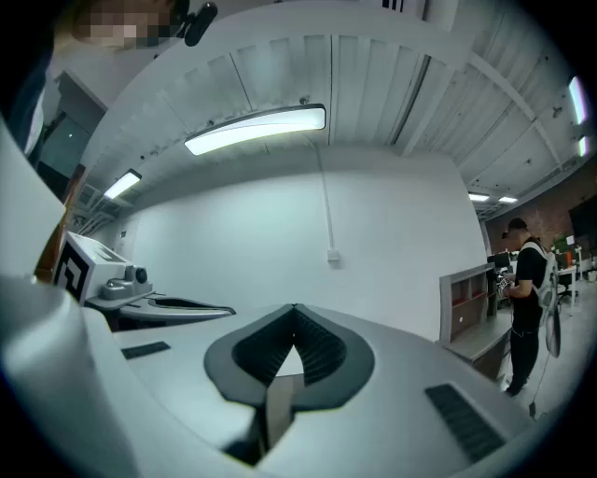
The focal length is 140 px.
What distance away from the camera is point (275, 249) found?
117.6 centimetres

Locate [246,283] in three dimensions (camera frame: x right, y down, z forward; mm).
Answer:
(-423, 398, 1135)

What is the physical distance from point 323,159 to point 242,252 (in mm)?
1230

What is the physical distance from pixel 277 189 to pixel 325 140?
787 millimetres

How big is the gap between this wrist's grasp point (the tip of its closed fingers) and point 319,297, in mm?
1033

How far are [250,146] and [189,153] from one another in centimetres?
76.7

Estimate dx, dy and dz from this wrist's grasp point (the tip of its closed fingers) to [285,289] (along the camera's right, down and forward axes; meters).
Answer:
(-0.077, 0.371, 0.975)

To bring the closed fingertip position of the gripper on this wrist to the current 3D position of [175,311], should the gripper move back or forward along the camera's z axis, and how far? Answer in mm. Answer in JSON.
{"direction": "back", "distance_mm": 18}

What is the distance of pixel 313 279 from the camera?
1075 millimetres

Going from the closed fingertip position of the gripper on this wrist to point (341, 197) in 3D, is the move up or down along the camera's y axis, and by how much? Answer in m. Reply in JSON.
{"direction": "up", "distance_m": 0.406}

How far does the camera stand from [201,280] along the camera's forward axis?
46.95 inches

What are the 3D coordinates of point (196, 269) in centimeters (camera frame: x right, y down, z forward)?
(-100.6, 33.0, 123.1)

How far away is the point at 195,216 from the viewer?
4.562 feet

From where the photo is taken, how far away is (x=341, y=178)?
1270mm

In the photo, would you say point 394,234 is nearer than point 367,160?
Yes

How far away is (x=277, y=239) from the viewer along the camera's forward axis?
1197mm

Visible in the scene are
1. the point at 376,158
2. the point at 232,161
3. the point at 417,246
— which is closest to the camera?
the point at 417,246

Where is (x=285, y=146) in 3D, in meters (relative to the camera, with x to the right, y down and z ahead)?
(-0.119, -1.018, 1.432)

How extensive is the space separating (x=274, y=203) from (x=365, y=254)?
90.5 centimetres

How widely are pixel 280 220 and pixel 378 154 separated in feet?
4.268

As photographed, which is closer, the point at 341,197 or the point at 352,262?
the point at 352,262

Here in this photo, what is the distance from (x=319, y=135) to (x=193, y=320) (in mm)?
1701

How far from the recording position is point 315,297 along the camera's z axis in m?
1.037

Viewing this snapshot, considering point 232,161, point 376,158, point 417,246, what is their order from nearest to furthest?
point 417,246
point 376,158
point 232,161

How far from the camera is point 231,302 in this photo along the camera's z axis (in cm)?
110.5

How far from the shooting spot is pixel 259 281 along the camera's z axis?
3.694 feet

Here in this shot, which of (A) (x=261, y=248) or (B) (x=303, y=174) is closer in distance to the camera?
(A) (x=261, y=248)
